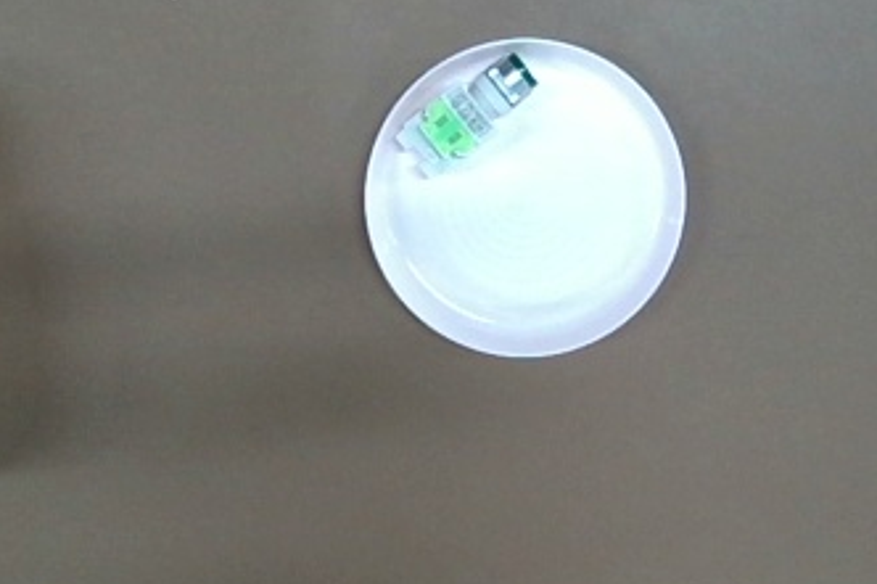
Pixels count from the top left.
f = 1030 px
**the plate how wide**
18.3 cm.

